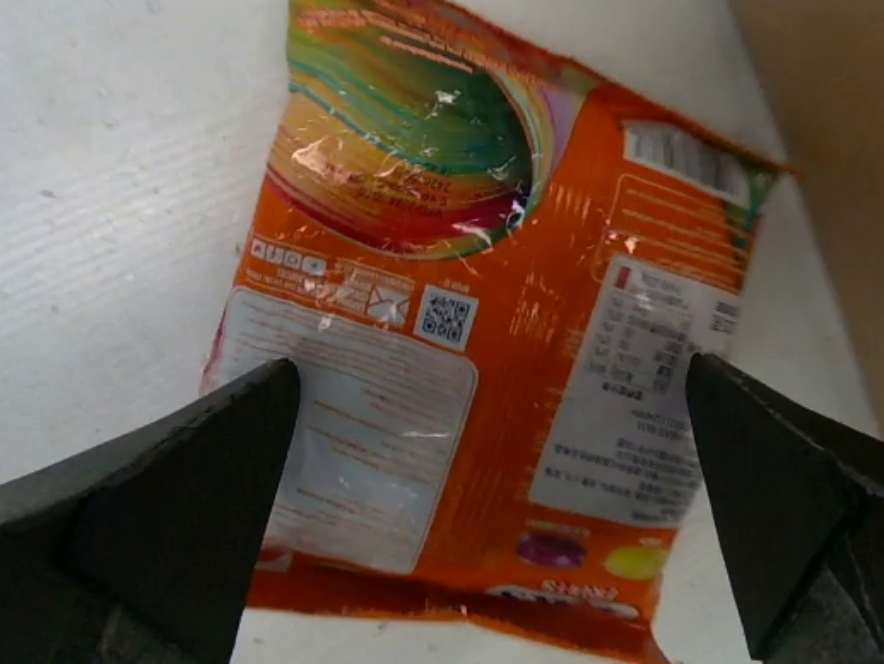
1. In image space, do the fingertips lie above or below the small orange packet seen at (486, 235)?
below
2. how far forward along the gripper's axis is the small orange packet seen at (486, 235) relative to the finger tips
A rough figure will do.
2 centimeters
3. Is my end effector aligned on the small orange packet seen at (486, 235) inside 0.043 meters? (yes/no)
yes
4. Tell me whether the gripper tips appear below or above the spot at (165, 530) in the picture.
above
